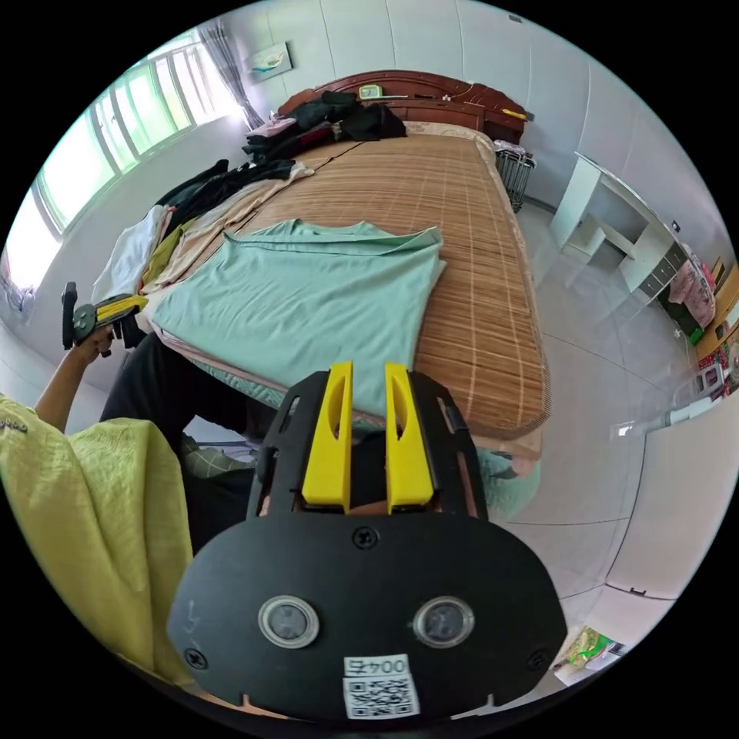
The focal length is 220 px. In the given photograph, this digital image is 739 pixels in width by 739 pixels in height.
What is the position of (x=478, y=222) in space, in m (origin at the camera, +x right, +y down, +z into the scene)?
(0.271, -0.387, 0.423)

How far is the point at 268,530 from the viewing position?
44 mm

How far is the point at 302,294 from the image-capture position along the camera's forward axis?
0.340 m

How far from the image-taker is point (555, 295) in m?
1.016

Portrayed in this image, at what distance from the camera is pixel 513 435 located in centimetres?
22.7

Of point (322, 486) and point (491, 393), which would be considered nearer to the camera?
point (322, 486)

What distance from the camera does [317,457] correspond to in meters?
0.070

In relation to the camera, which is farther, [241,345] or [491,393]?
[241,345]

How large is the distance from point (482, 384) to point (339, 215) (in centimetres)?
53.8

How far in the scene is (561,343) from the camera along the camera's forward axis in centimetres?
89.5

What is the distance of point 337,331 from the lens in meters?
0.284

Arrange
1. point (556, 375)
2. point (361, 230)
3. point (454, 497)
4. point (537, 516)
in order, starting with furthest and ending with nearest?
point (556, 375) → point (537, 516) → point (361, 230) → point (454, 497)

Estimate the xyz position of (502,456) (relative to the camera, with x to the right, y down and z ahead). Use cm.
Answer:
(18.0, 11.1, 25.1)

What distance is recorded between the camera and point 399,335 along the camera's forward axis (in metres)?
0.263

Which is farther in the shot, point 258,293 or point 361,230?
point 361,230

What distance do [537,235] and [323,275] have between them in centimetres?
198.4

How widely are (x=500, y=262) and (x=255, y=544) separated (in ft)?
1.684

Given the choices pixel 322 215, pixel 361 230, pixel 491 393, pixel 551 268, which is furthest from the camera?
pixel 551 268

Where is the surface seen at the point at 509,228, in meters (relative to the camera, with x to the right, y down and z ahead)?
(0.357, -0.380, 0.411)

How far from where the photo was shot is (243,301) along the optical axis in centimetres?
34.6

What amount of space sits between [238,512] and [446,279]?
18.65 inches

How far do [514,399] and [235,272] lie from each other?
0.592 m

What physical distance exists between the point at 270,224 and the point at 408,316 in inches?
21.93
